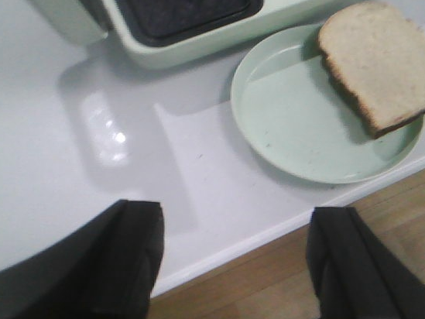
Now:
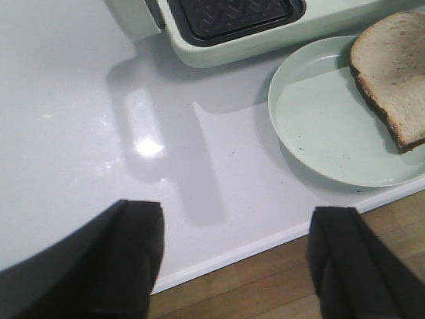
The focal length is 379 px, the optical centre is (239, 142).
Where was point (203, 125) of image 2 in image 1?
[166, 128]
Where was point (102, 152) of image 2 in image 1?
[60, 165]
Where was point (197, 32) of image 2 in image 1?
[149, 31]
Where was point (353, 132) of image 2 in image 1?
[320, 124]
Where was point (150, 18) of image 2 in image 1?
[91, 23]
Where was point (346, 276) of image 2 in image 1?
on the gripper
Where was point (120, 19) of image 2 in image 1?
[60, 27]
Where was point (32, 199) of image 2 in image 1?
out of view
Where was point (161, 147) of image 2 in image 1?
[124, 154]
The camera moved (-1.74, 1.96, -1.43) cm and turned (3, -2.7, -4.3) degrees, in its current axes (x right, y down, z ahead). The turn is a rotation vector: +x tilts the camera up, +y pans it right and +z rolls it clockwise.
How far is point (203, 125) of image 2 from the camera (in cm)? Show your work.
Match in image 1: (166, 128)
Lens distortion: small
With the camera's turn undone = (166, 128) rotated by (-3, 2.7, 4.3) degrees = (185, 143)
Parallax in x = 185 - 203 = -18 px
Pixels from centre = 185 - 239 = -54 px
Depth = (focal length · move right - pixels from centre · move ahead) / parallax = (379 · (-1.74) - (-54) · (-1.43)) / (-18) = (-659.46 - 77.22) / (-18) = -736.68 / (-18) = 40.9 cm
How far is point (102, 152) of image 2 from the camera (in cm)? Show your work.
Match in image 1: (60, 165)
Lens distortion: small
With the camera's turn undone = (60, 165) rotated by (-3, 2.7, 4.3) degrees = (79, 172)
Parallax in x = 79 - 102 = -23 px
Pixels from centre = 79 - 239 = -160 px
Depth = (focal length · move right - pixels from centre · move ahead) / parallax = (379 · (-1.74) - (-160) · (-1.43)) / (-23) = (-659.46 - 228.8) / (-23) = -888.26 / (-23) = 38.6 cm
